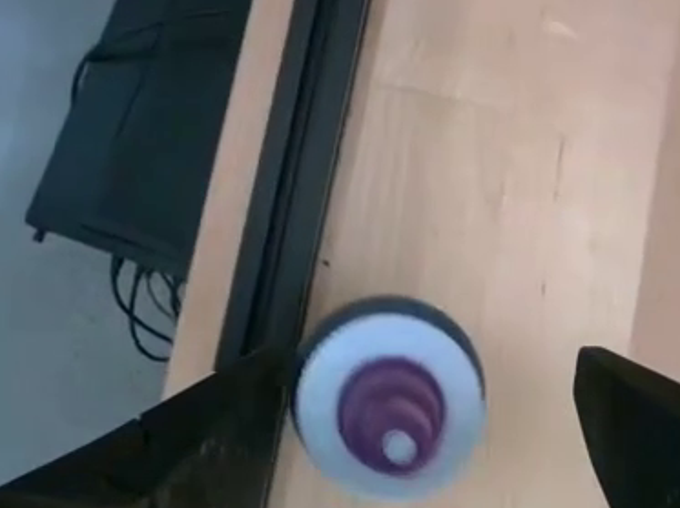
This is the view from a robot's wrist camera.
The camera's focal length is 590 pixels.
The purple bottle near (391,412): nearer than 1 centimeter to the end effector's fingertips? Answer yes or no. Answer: no
